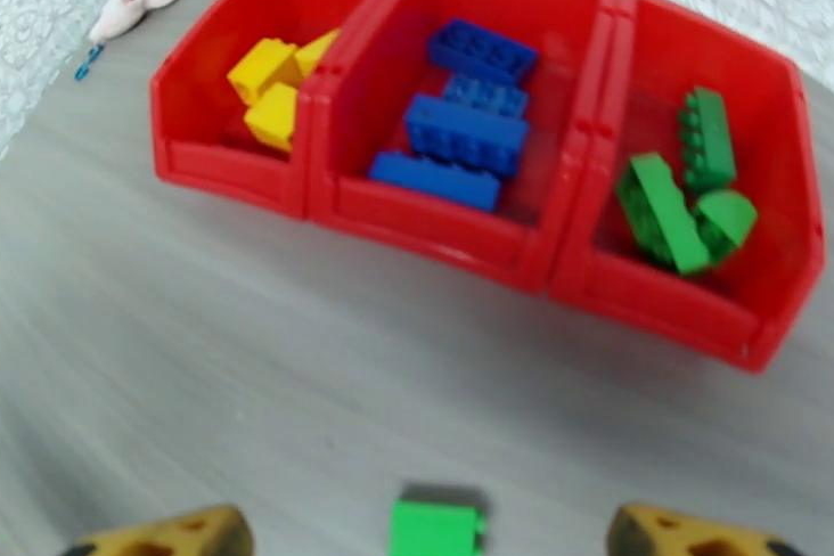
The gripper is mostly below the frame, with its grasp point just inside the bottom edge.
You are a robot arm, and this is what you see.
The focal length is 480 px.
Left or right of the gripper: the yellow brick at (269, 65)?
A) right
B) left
B)
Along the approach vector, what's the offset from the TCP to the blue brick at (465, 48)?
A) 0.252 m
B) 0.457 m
A)
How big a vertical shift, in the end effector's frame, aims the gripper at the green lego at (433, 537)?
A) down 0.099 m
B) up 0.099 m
A)
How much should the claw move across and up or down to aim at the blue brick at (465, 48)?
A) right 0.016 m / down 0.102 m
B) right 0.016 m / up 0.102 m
B)
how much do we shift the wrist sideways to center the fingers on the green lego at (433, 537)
Left 0.003 m.
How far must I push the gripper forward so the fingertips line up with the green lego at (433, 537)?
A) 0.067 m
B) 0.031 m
A)
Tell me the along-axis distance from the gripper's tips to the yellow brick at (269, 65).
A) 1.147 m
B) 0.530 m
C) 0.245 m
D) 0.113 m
C)
